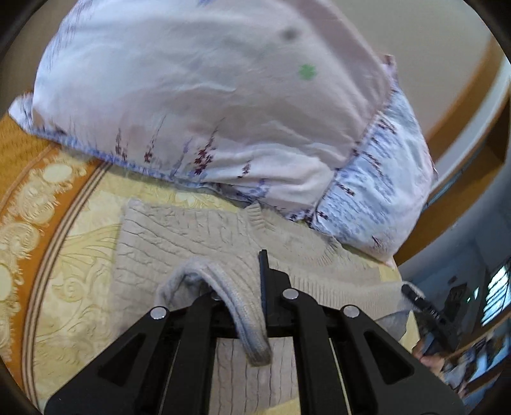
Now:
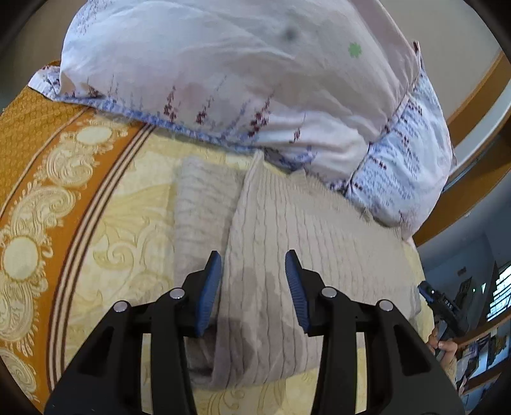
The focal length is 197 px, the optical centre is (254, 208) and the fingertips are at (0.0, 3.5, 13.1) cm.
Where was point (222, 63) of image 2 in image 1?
[161, 103]
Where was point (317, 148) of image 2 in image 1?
[272, 181]
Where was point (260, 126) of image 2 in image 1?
[205, 163]
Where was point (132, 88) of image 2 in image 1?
[86, 129]
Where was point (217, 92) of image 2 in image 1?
[158, 133]
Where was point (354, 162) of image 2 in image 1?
[317, 192]
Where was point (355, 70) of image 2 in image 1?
[308, 94]
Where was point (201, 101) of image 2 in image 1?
[145, 142]
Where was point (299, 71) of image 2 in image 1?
[241, 103]
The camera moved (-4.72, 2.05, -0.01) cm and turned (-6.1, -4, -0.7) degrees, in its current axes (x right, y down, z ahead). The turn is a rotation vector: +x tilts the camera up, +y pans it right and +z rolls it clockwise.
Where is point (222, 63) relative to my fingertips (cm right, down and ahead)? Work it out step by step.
In image 1: (161, 103)
Lens distortion: too large to triangulate
Depth: about 14.6 cm
Right of the camera: about -3.0 cm
Down from the camera: about -13.7 cm
From the fingertips = (right, down, depth) - fingertips = (-3.0, -13.7, 14.6) - (0.0, 3.5, 13.1) = (-3.0, -17.2, 1.5) cm
Between the fingers? no
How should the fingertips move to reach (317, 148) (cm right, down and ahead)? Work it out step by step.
In image 1: (272, 181)
Lens distortion: too large to triangulate
Depth: about 26.0 cm
Right of the camera: about 9.0 cm
Down from the camera: about -8.5 cm
From the fingertips = (right, down, depth) - fingertips = (9.0, -8.5, 26.0) - (0.0, 3.5, 13.1) = (9.0, -12.0, 12.9) cm
Between the fingers? no
